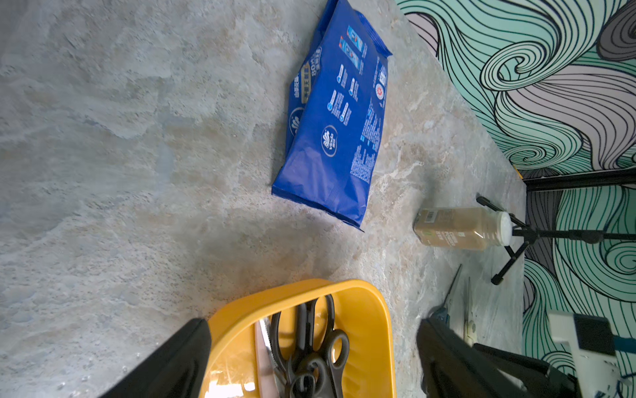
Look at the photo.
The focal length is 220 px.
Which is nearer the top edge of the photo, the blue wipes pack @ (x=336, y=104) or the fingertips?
The blue wipes pack @ (x=336, y=104).
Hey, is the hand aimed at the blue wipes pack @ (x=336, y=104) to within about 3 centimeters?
No.
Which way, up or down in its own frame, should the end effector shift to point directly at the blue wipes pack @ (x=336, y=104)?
up
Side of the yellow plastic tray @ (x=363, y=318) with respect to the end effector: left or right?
right
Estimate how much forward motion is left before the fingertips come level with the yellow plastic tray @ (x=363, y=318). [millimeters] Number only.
81
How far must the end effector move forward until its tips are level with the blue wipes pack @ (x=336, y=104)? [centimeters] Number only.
16.9
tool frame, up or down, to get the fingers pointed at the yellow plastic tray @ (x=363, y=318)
down
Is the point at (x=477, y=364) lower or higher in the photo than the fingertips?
Lower.
